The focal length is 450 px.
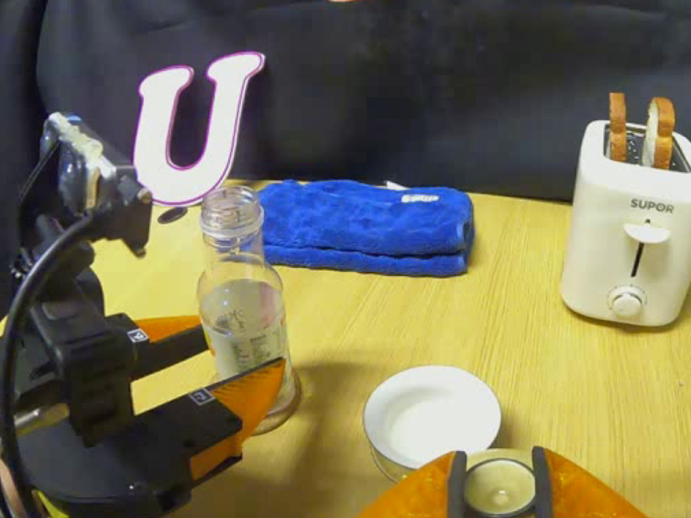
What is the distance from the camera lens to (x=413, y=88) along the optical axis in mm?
584

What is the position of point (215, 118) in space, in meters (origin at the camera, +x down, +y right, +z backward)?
(-0.271, -0.246, -0.718)

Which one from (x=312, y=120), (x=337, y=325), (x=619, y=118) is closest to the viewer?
(x=619, y=118)

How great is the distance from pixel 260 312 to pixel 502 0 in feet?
1.631

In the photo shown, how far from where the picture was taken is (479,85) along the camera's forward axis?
1.755ft

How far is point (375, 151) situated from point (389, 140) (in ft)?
0.109

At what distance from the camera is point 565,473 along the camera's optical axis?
0.347ft

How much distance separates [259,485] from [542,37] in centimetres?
61.5

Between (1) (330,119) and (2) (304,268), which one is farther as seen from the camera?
(1) (330,119)

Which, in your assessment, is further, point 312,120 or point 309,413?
point 312,120

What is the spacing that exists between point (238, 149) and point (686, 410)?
2.663ft

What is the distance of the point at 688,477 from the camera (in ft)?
0.657

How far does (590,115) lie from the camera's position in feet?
1.582

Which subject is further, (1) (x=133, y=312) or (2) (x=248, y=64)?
(2) (x=248, y=64)

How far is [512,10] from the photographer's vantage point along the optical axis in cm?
44.5

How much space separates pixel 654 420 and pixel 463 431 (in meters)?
0.164

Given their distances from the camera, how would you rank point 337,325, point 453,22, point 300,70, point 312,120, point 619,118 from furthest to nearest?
1. point 312,120
2. point 300,70
3. point 453,22
4. point 337,325
5. point 619,118

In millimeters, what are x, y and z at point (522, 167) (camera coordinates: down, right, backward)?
(-153, 245, -577)

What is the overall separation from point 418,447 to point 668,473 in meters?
0.184

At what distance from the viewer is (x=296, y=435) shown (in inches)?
12.78

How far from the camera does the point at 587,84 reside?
0.458 meters

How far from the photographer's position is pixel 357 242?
509 millimetres

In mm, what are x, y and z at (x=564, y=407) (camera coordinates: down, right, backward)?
(134, 163, -291)
